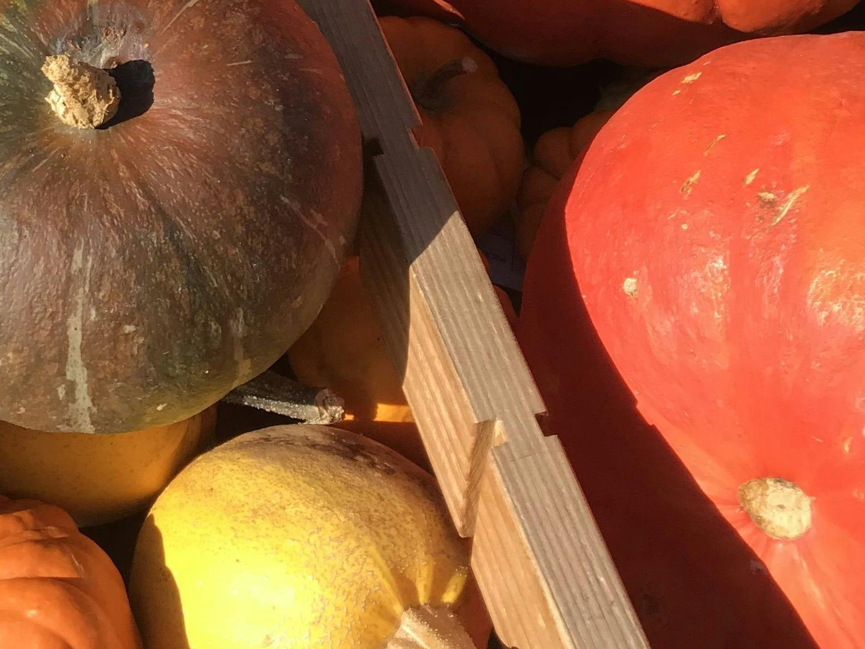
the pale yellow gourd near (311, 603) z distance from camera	63.7 centimeters
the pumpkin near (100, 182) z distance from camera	56.9 centimeters
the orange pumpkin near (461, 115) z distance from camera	84.5 centimeters
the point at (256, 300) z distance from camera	58.9 centimeters
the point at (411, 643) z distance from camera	63.8 centimeters
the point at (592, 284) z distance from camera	65.2 centimeters
